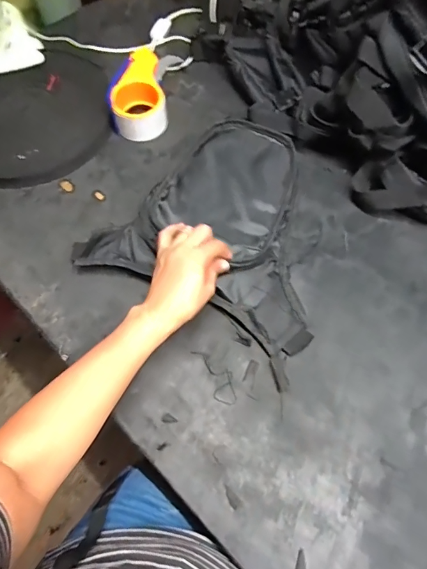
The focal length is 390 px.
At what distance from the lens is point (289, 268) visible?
0.495 m

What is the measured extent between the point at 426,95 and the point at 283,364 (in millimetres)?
350

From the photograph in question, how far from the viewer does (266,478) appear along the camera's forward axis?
15.38 inches

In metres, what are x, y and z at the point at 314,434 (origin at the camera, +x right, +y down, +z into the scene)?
(0.106, 0.157, 0.406)

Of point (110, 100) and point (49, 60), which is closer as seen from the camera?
point (110, 100)

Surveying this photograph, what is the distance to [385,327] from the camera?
0.465 metres

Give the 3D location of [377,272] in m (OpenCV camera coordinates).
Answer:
(0.211, -0.015, 0.497)

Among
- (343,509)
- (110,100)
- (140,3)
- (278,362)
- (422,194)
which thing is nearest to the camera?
(343,509)

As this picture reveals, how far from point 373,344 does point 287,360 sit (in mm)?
106

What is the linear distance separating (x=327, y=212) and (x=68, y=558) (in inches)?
19.54

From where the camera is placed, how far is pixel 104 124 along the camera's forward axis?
618 mm

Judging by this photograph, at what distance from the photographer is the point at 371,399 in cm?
42.2

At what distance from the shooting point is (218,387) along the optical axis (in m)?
0.434

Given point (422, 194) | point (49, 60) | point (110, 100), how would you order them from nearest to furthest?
1. point (422, 194)
2. point (110, 100)
3. point (49, 60)

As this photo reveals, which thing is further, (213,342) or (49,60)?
(49,60)

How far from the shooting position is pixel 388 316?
1.542ft

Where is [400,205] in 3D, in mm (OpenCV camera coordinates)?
(246, -104, 509)

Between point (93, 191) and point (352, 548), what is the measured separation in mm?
542

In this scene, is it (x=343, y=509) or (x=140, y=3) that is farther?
(x=140, y=3)

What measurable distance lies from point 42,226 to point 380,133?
474 mm

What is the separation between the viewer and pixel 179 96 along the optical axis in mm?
679

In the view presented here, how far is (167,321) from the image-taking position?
40.6cm

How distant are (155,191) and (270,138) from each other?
0.642 ft
